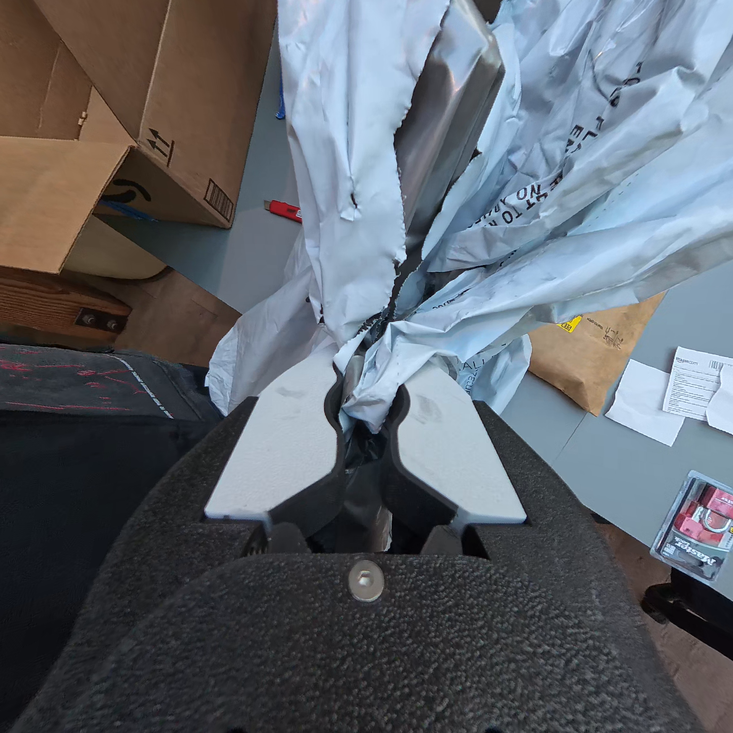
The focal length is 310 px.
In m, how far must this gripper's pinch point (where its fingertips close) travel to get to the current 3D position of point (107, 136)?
0.929

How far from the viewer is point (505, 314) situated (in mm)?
100

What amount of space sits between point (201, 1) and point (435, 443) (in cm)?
70.9

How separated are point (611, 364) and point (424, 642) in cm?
53.6

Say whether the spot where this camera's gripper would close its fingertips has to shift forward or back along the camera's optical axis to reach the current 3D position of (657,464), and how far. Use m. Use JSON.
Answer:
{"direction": "forward", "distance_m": 0.323}

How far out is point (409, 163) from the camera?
3.29 inches

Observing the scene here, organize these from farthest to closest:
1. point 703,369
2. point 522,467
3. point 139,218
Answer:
point 139,218
point 703,369
point 522,467

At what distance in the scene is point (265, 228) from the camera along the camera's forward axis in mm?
598

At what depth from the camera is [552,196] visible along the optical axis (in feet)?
0.316

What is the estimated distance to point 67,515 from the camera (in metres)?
0.198

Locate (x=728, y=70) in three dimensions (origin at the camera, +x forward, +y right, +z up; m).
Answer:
(0.075, 0.089, 0.072)

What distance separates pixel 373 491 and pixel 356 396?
0.178ft

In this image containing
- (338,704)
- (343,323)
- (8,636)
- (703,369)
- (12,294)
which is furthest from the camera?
(12,294)

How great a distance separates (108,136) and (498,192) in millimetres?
947

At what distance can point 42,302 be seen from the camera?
3.781ft

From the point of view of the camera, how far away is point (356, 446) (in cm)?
11.9

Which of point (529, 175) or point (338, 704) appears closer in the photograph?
point (338, 704)

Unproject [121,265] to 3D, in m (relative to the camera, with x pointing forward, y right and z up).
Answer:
(1.230, -0.979, 0.402)

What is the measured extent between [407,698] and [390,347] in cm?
8.0

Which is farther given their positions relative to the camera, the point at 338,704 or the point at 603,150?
the point at 603,150

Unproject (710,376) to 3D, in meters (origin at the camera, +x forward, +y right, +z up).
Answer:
(0.462, 0.517, -0.015)

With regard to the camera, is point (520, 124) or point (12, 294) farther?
point (12, 294)

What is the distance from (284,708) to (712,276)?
71.6 centimetres

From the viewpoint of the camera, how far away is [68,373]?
239 millimetres

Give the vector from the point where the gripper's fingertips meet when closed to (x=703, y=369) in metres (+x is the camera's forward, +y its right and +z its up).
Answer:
(0.320, 0.509, -0.014)

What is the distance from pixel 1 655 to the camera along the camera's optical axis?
14.6 cm

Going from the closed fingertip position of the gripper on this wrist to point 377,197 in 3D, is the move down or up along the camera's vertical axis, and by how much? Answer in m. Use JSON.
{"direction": "up", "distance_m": 0.037}
